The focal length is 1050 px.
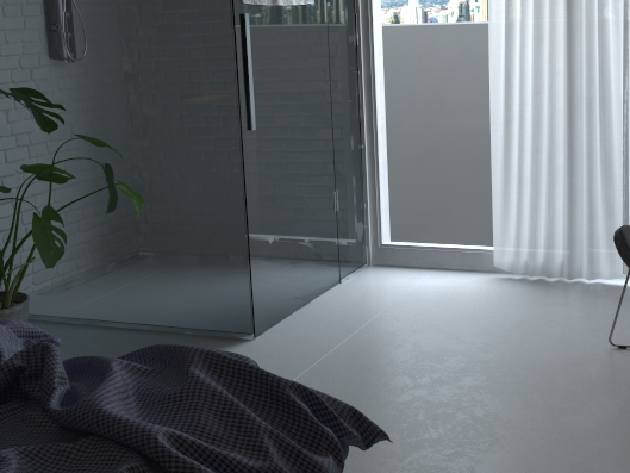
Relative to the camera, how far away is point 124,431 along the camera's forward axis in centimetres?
178

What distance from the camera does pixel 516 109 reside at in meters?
4.73

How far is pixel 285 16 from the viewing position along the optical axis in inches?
170

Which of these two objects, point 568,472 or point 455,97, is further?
point 455,97

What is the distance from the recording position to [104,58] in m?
4.22

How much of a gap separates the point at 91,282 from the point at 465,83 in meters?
1.92

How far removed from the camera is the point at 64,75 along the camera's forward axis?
432cm

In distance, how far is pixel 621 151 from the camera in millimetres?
4544

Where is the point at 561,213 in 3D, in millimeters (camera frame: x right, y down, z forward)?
(1129, -103, 4750)

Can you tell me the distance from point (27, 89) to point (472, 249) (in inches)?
88.0

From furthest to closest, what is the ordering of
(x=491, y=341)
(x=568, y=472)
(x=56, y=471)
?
1. (x=491, y=341)
2. (x=568, y=472)
3. (x=56, y=471)

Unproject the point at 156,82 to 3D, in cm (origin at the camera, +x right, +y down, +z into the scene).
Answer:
(-61, -60, 415)

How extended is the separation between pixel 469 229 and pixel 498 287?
43 centimetres

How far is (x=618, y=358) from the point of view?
375 centimetres

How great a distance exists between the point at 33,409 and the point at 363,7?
129 inches

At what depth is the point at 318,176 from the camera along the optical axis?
15.4 ft

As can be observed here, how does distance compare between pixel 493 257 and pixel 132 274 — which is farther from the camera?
pixel 493 257

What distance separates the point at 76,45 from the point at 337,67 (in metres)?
1.19

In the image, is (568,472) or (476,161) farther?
(476,161)

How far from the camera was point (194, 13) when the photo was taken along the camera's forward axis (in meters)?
4.01

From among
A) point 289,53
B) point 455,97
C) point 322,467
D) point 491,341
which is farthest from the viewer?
point 455,97

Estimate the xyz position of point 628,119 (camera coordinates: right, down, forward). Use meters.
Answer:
(1.37, -0.51, 4.50)

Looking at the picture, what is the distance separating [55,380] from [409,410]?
1.58 metres
